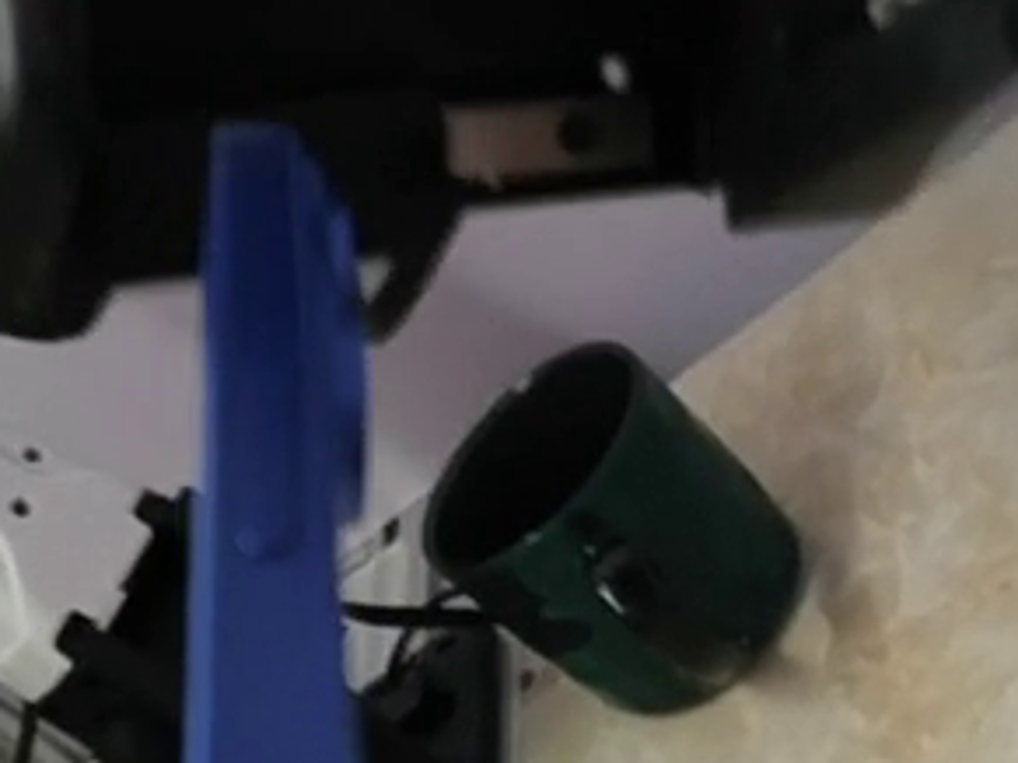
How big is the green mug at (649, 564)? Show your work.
True size ≈ 11.4 cm
Endpoints: (486, 421), (755, 656)
Apparent size = √((755 − 486)² + (656 − 421)²) = 357 px
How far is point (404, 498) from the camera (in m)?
0.79
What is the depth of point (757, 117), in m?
0.21
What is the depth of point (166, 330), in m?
0.76
